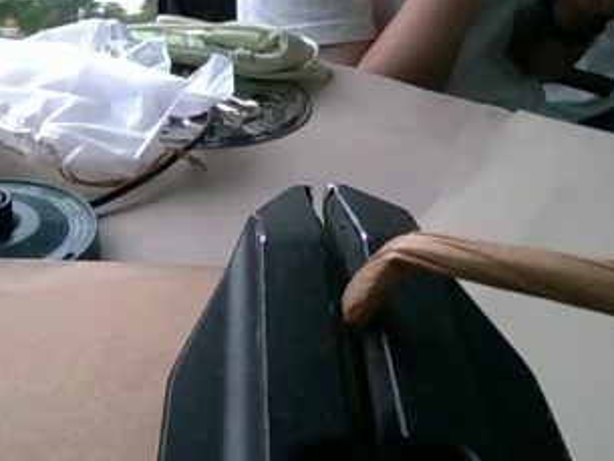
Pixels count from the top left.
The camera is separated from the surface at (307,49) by 670 mm.
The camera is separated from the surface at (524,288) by 69 mm.
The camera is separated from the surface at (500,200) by 516 mm.
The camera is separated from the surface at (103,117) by 485 mm.
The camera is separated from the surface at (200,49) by 627 mm.
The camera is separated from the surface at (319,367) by 63 mm.
